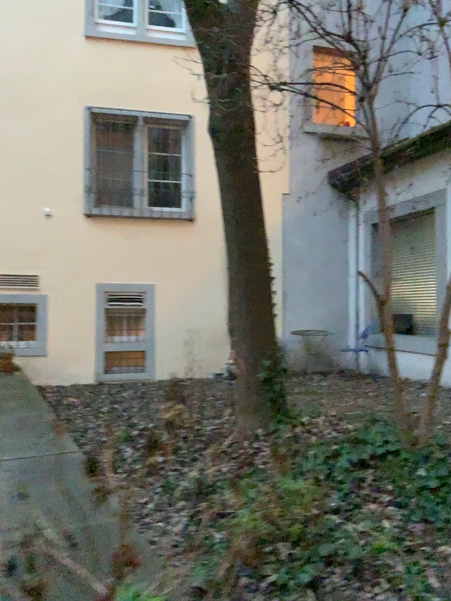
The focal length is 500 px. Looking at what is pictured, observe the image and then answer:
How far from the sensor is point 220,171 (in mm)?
3721

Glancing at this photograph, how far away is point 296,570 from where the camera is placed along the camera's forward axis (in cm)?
211

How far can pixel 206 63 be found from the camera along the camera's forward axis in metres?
3.04

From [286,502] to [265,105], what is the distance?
102 inches

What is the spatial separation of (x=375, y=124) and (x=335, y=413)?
2.07 m

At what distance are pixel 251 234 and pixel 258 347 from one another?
0.84m

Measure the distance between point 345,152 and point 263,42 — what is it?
105 centimetres

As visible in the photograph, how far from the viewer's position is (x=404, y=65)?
265cm

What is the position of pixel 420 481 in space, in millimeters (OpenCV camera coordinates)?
(1067, 1021, 2721)

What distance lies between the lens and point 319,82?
2504 mm

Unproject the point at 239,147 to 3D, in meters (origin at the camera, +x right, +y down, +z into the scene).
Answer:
(0.11, -1.05, 3.60)

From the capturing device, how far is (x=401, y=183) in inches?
143

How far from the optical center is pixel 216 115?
11.1ft

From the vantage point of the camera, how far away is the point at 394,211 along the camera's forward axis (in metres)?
3.71

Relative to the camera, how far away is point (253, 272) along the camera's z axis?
3.73 m

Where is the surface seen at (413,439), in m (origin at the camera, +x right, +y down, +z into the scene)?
(1.17, 0.90, 3.08)

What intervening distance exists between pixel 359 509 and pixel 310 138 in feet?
8.19

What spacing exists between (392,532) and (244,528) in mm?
712
